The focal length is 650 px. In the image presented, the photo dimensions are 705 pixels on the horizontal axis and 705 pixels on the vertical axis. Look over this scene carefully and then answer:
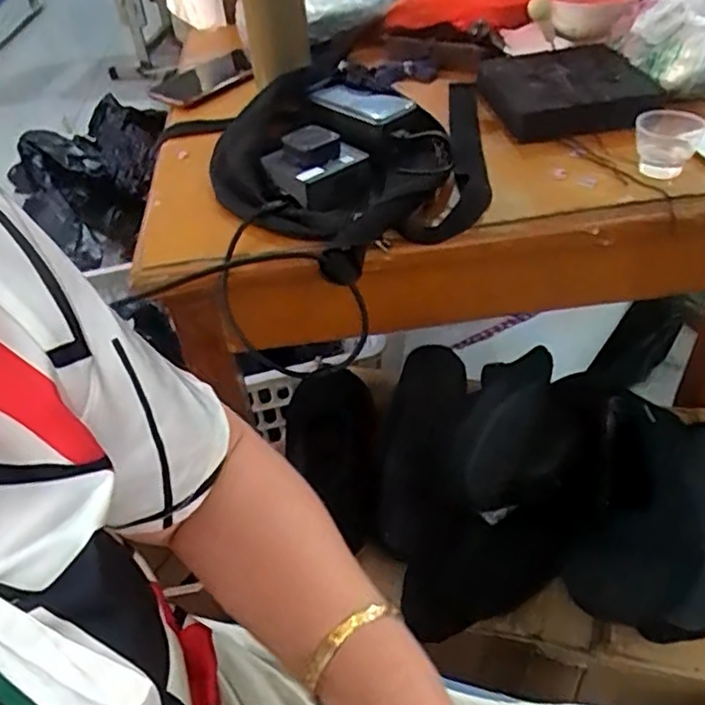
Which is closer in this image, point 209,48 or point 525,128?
point 525,128

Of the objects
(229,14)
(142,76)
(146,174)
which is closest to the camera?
(229,14)

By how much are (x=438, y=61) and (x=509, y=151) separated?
0.685 ft

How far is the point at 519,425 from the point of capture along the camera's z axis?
548 mm

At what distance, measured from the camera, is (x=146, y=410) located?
314mm

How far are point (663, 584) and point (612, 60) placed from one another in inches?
21.21

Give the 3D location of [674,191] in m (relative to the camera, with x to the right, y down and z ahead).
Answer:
(0.280, -0.140, 0.569)

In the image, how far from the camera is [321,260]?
51.0cm

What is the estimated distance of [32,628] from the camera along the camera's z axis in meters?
0.212

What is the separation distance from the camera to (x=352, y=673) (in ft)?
1.019

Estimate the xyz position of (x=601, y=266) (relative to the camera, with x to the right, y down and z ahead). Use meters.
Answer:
(0.221, -0.077, 0.581)

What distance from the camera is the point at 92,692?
22.7 cm

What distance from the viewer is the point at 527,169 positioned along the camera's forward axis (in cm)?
60.3

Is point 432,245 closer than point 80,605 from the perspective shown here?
No

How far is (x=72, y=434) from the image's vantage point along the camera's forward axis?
9.81 inches

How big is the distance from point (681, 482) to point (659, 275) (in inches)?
7.42

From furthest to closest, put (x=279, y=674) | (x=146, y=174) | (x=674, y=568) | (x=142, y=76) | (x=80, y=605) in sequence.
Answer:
(x=142, y=76) > (x=146, y=174) > (x=674, y=568) > (x=279, y=674) > (x=80, y=605)

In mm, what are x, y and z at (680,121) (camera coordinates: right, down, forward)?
(287, -202, 573)

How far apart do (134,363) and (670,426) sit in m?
0.529

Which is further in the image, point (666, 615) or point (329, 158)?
point (329, 158)

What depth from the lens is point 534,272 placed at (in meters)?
0.577

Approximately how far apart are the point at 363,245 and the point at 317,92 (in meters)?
0.243

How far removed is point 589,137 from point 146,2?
7.545 feet
